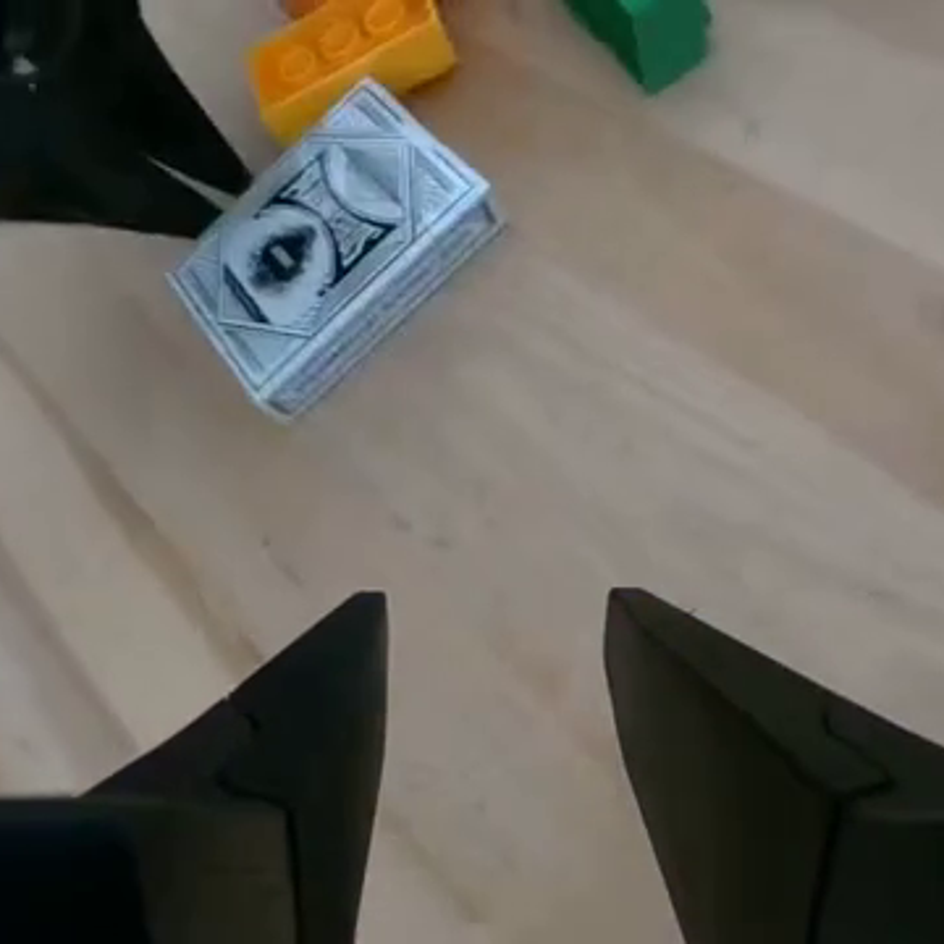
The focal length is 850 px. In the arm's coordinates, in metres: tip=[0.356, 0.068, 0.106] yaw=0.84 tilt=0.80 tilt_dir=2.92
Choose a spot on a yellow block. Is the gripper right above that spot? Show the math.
Yellow block: pixel (363, 38)
Spot straight below the gripper: (652, 679)
Offset right in the picture: about -0.068 m
Offset up in the picture: about 0.197 m
Picture right, in the arm's axes = (cos(yaw), sin(yaw)) = (cos(0.84), sin(0.84)) = (0.667, 0.745)
Picture up, in the arm's axes = (-sin(yaw), cos(yaw)) = (-0.745, 0.667)
Move = offset right * picture right + offset up * picture up = -0.068 * (0.667, 0.745) + 0.197 * (-0.745, 0.667) = (-0.192, 0.081) m
New position = tip + move = (0.356, 0.068) + (-0.192, 0.081) = (0.164, 0.149) m
Length of the move = sqrt((-0.192)^2 + 0.081^2) = 0.208 m
Lined up (within 0.02 m)? 0.208 >= 0.02, so no
